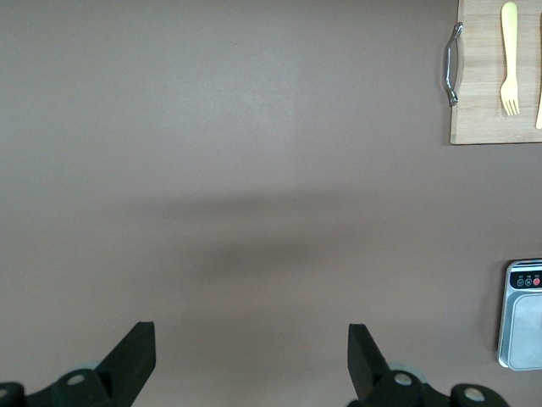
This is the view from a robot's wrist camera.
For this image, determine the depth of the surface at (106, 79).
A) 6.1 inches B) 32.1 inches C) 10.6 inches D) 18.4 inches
D
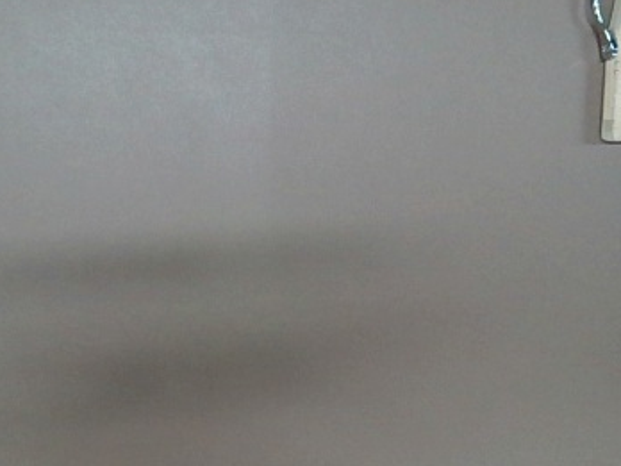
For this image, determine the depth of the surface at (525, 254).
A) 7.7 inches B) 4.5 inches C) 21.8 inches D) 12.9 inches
C
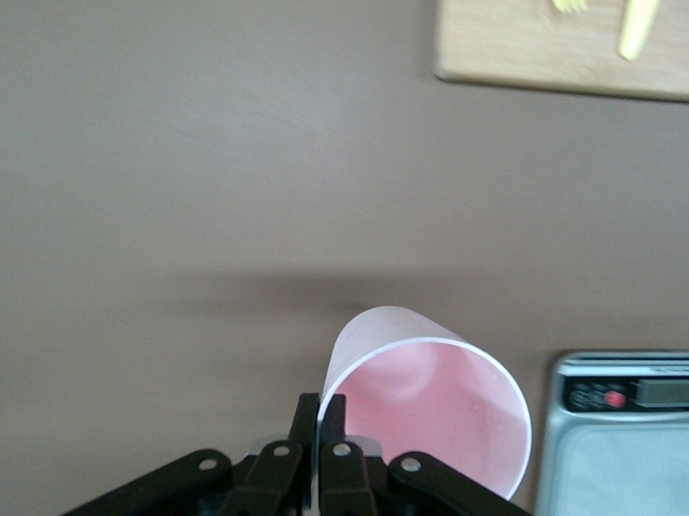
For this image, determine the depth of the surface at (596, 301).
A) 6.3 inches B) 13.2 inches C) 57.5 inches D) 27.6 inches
B
